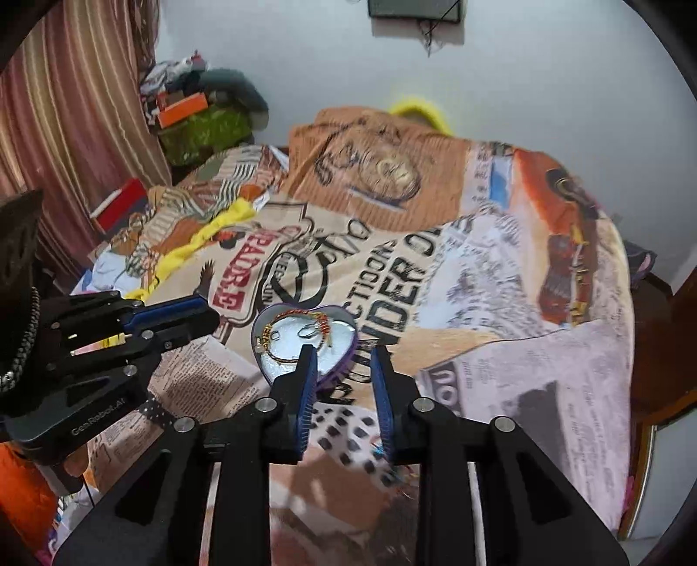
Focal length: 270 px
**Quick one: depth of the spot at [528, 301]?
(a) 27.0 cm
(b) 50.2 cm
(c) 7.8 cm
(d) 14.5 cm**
a

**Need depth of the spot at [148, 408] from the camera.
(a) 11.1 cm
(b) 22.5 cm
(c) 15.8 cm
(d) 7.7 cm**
b

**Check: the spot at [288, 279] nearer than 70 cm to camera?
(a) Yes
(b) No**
a

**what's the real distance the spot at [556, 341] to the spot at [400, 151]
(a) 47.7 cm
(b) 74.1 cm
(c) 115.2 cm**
a

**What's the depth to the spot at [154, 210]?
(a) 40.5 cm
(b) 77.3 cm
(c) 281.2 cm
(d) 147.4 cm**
b

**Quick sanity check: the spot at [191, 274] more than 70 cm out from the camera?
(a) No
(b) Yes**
a

